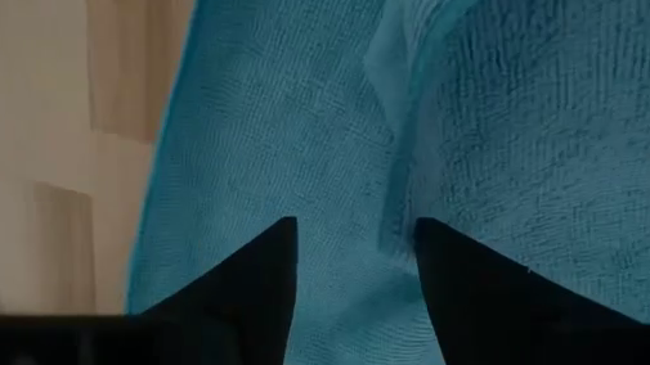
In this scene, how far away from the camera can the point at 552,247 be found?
0.448 feet

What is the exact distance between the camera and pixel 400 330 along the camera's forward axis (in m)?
0.17

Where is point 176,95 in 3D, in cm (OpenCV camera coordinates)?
(-4.9, -2.9, 13.8)

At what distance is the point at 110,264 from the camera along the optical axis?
6.96 inches

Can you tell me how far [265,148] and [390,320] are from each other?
0.275 feet

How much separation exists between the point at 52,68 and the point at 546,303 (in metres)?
0.15

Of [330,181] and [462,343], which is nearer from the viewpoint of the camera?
[462,343]

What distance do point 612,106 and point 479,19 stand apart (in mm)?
46

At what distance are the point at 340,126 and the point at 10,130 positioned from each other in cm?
12.0

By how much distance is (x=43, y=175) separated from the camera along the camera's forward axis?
158 mm

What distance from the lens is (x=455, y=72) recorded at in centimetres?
11.7

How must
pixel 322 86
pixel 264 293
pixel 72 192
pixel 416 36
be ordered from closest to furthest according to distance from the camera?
1. pixel 264 293
2. pixel 416 36
3. pixel 322 86
4. pixel 72 192

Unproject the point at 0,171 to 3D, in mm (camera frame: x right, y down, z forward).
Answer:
(-124, -4, 158)

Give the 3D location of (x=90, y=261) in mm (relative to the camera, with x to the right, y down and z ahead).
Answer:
(-99, 33, 177)

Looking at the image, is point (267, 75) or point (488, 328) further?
point (267, 75)

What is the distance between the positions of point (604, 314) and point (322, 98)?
0.309ft

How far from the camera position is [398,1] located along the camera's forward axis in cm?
11.3

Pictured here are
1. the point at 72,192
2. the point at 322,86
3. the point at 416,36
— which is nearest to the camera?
the point at 416,36

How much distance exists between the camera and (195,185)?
15.4 cm

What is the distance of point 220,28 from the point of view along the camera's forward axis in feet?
0.41

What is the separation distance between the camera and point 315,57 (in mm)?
126

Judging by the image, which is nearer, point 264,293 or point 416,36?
point 264,293
